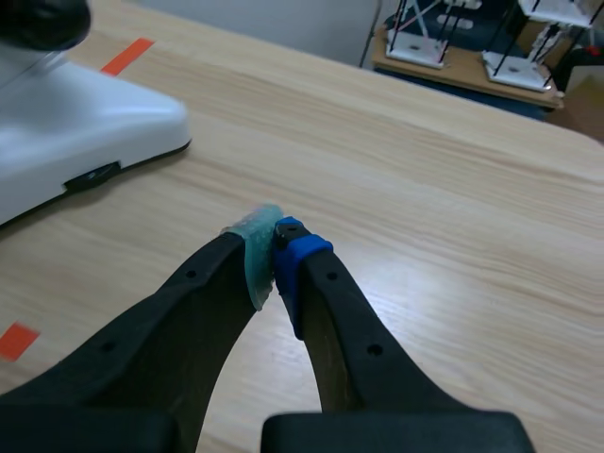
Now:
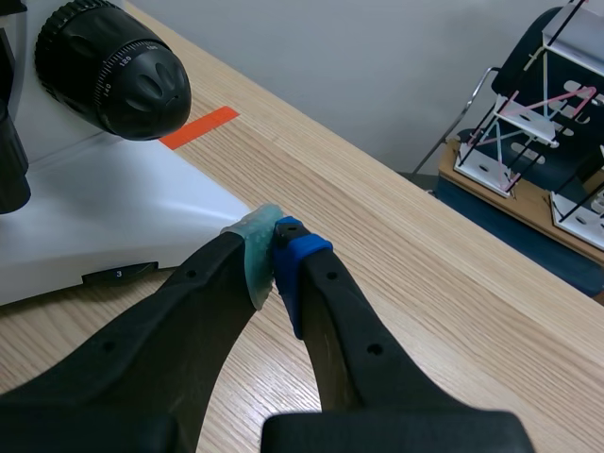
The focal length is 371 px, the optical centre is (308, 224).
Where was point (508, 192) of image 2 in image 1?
[441, 62]
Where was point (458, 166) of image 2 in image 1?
[389, 52]
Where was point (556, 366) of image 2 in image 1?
[468, 161]
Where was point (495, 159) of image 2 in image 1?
[421, 34]
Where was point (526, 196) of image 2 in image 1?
[458, 62]
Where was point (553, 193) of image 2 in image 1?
[484, 52]
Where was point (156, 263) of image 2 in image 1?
[118, 163]
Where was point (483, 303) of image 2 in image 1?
[402, 132]
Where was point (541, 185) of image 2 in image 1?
[471, 48]
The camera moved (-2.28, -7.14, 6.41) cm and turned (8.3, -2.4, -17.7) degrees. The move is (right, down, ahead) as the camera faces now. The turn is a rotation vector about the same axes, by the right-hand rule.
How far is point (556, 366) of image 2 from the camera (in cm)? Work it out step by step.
Match in image 1: (468, 161)
Lens distortion: small
With the camera's turn undone = (468, 161) rotated by (-8.3, 2.4, 17.7) degrees = (489, 268)
Parallax in y = 268 - 366 = -98 px
Pixels from centre = 268 - 224 = 44 px
Depth = (focal length * move down - pixels from centre * move ahead) / parallax = (371 * (-7.14) - 44 * 6.41) / (-98) = (-2648.94 - 282.04) / (-98) = -2930.98 / (-98) = 29.9 cm
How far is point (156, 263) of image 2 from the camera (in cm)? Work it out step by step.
Match in image 1: (118, 163)
Lens distortion: small
With the camera's turn undone = (118, 163) rotated by (-8.3, 2.4, 17.7) degrees = (159, 167)
Parallax in y = 167 - 263 = -96 px
Pixels from centre = 167 - 224 = -57 px
Depth = (focal length * move down - pixels from centre * move ahead) / parallax = (371 * (-7.14) - (-57) * 6.41) / (-96) = (-2648.94 - (-365.37)) / (-96) = -2283.57 / (-96) = 23.8 cm
